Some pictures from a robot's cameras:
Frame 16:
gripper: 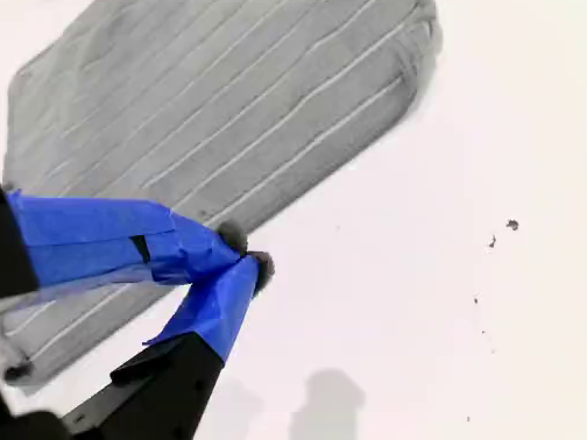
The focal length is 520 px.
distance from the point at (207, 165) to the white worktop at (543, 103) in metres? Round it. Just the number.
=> 0.15
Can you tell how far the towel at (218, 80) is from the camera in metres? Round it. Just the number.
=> 0.28
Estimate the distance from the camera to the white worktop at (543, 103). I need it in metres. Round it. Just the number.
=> 0.18
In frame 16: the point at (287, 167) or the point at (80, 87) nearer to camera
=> point at (287, 167)
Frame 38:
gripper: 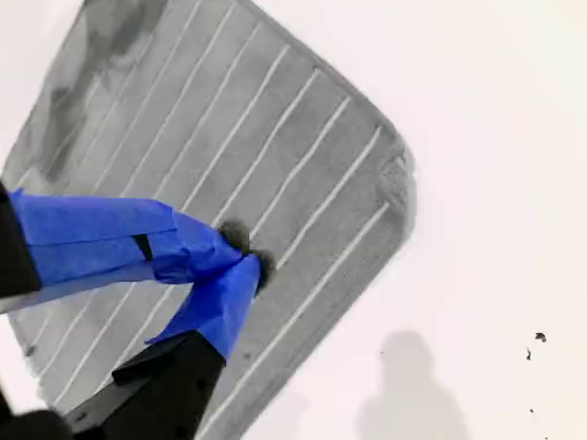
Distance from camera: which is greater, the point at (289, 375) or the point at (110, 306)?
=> point at (110, 306)
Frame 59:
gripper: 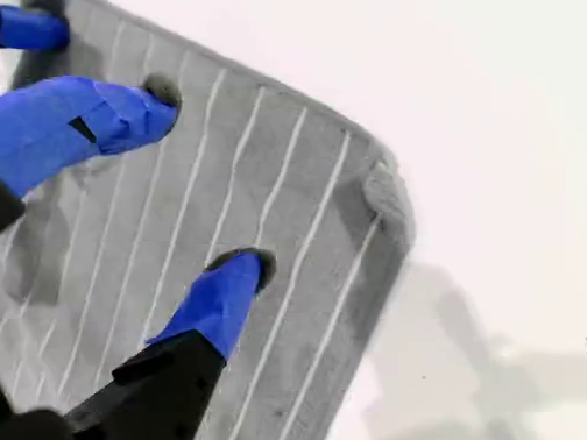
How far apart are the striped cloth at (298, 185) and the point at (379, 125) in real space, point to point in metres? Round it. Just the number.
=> 0.05
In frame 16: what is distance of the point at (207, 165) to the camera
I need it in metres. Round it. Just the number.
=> 0.26
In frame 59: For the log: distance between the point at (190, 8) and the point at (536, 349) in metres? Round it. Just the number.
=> 0.22
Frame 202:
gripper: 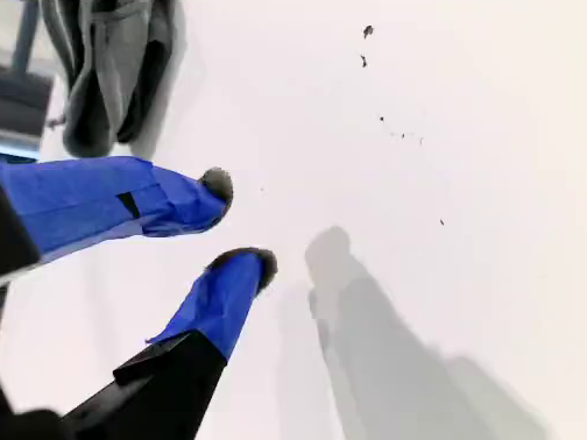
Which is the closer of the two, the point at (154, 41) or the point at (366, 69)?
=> point at (366, 69)
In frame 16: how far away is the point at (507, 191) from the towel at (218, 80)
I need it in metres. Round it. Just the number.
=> 0.17
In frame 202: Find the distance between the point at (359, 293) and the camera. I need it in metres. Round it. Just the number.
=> 0.14
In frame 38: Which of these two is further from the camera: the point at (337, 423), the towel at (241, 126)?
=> towel at (241, 126)
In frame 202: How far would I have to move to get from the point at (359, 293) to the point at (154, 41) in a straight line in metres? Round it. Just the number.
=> 0.21
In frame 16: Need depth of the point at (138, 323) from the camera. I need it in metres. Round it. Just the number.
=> 0.25
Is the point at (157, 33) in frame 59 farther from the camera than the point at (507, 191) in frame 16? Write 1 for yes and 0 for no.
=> 1
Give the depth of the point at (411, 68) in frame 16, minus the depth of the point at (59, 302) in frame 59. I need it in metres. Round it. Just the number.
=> -0.12
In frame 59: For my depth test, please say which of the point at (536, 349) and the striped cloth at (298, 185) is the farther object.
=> striped cloth at (298, 185)
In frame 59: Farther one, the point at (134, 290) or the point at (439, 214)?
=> point at (134, 290)
